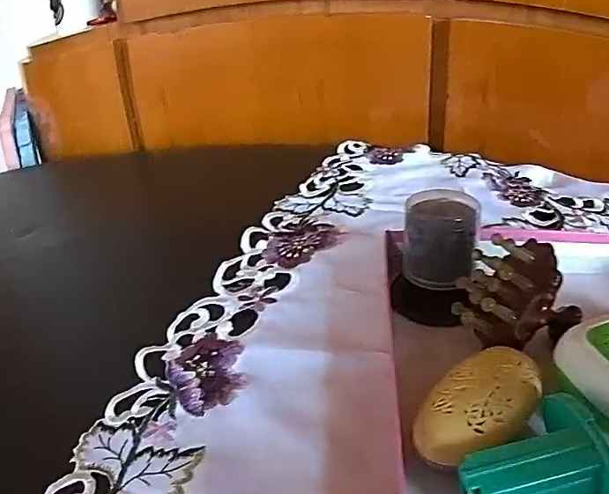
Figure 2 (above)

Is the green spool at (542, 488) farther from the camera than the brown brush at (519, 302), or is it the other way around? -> the brown brush
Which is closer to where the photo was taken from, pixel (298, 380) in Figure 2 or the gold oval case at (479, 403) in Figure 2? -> the gold oval case at (479, 403) in Figure 2
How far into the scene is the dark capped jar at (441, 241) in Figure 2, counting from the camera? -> 284 millimeters
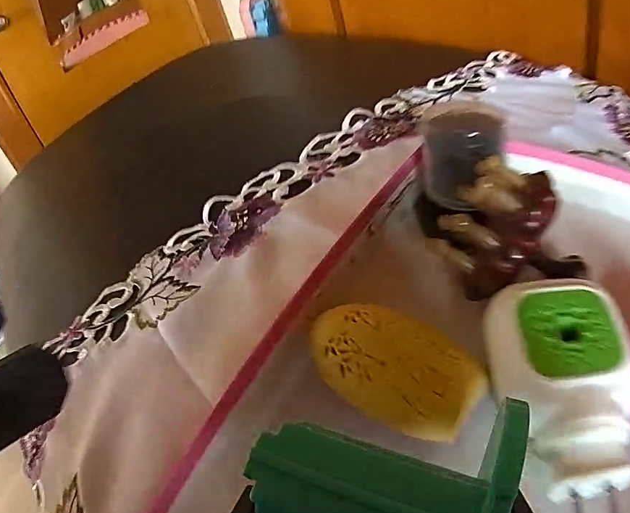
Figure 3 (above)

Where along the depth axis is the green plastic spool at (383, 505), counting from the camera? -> 81 millimeters
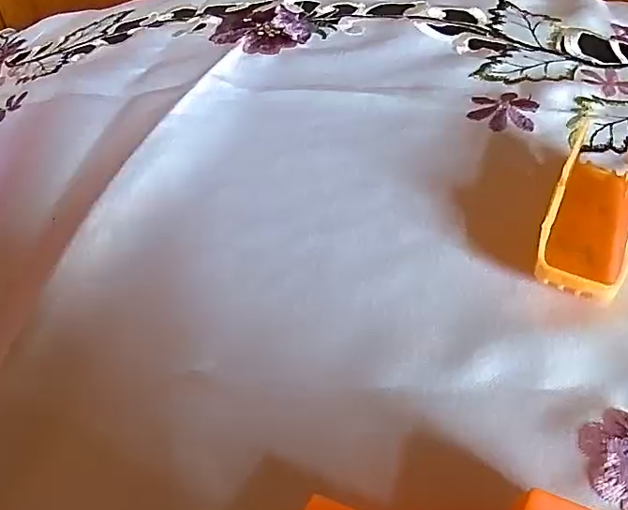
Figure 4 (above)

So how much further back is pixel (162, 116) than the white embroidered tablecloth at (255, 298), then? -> 76 millimeters
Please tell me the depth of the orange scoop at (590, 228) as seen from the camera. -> 150 millimeters
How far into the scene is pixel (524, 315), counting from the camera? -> 152 millimeters
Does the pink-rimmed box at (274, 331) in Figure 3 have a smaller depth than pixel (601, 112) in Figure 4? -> yes
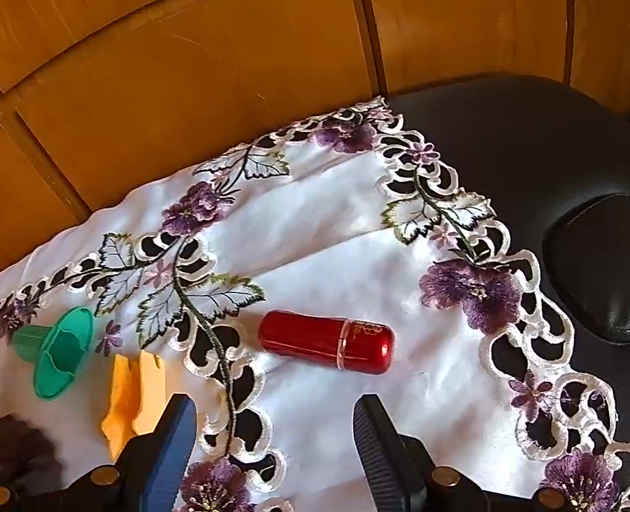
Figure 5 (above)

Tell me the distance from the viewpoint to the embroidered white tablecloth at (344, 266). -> 239 millimeters
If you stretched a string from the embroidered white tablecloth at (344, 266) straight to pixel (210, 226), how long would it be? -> 114 millimeters
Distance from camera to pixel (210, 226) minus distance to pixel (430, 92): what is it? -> -85 millimeters
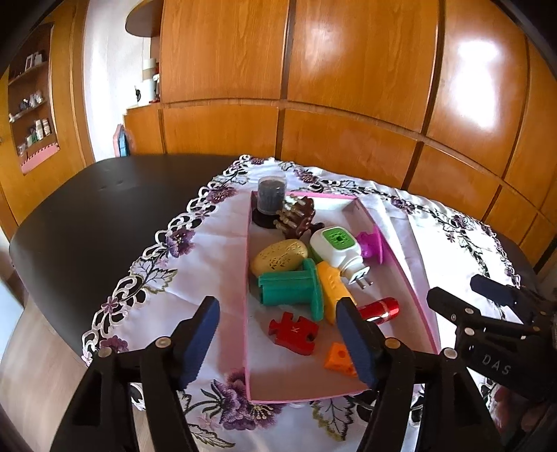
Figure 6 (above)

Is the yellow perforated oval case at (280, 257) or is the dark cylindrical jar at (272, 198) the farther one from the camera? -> the dark cylindrical jar
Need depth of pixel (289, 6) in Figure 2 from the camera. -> 560 millimeters
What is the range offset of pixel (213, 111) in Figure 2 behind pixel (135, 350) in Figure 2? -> 328 millimeters
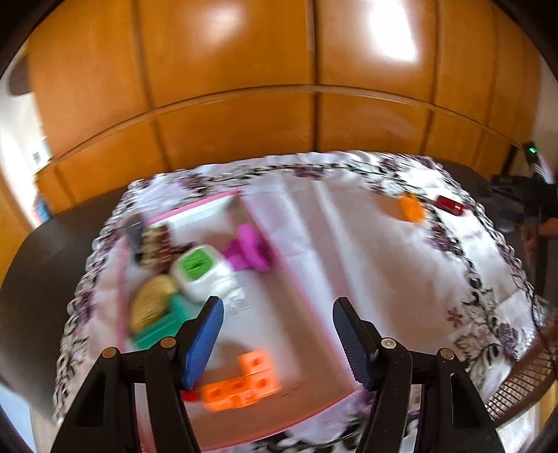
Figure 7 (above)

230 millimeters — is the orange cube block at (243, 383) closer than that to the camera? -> yes
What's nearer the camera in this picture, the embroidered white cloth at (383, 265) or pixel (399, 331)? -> pixel (399, 331)
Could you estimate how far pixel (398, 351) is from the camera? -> 67 millimeters
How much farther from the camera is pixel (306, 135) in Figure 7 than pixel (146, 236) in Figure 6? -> 193 millimeters
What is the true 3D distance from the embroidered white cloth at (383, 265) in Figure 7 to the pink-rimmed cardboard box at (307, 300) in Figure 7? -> 114 millimeters
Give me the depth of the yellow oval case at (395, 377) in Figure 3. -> 149 millimeters
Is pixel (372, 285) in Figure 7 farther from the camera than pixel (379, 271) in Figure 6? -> no
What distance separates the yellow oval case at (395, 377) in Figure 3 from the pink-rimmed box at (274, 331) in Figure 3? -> 57 millimeters
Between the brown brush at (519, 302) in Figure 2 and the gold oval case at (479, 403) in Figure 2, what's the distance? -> 62 millimeters
